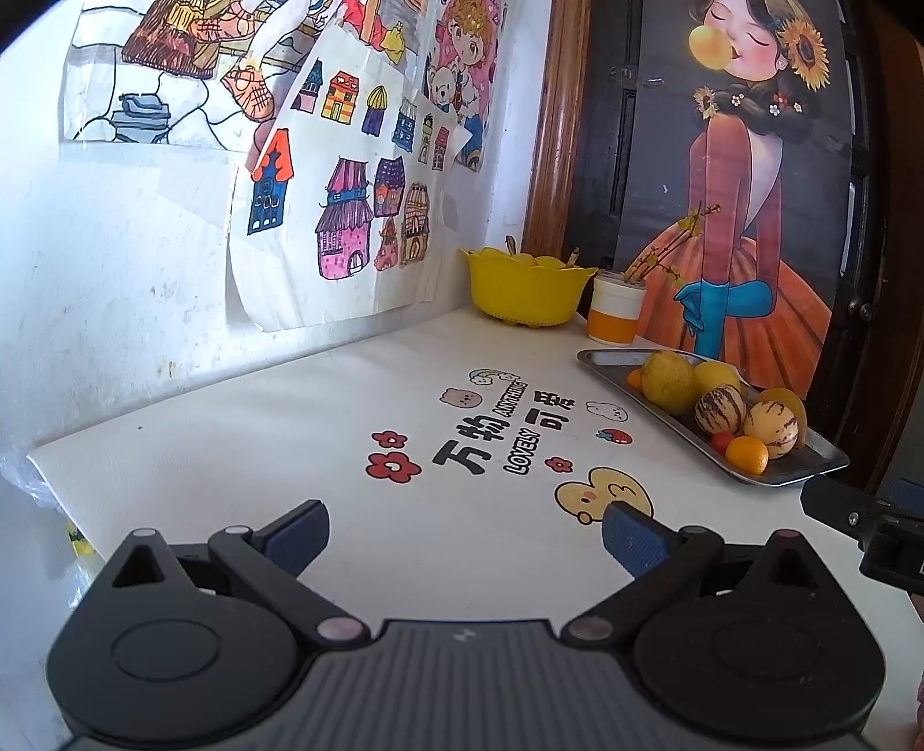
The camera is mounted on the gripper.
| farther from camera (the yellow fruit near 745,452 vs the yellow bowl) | The yellow bowl |
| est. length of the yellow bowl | 16.2cm |
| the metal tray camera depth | 30.0cm |
